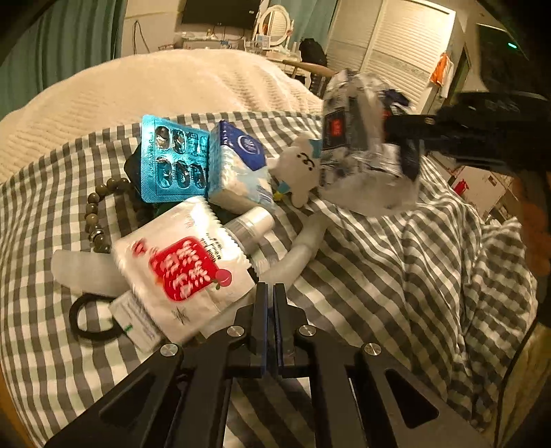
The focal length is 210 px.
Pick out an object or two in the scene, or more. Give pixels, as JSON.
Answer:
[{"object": "blue tissue pack", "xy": [237, 165]}, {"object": "bead bracelet", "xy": [100, 213]}, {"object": "white bottle", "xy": [251, 227]}, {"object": "red label", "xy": [183, 268]}, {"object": "small white plush toy", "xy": [303, 169]}, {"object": "translucent tube", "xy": [300, 252]}]

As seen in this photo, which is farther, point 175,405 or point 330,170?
point 330,170

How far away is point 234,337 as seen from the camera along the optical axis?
78 mm

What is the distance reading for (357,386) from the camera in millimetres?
61

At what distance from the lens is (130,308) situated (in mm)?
98

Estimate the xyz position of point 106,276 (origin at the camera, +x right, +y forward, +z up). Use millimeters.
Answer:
(-105, 106, -26)

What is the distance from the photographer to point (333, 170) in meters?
0.15

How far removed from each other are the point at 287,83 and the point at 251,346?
61.1 cm

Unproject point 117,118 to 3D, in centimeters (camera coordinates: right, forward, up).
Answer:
(-21.6, 21.1, 16.8)

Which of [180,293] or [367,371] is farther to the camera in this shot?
[180,293]

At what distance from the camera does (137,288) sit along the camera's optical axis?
0.10 m

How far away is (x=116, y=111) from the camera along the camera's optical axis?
212 mm

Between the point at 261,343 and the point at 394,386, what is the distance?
0.181 ft

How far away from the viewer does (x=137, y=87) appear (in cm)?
23.7

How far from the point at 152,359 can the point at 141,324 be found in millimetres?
49

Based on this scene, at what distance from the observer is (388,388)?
4.7 cm

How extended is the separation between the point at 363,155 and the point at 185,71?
392 millimetres
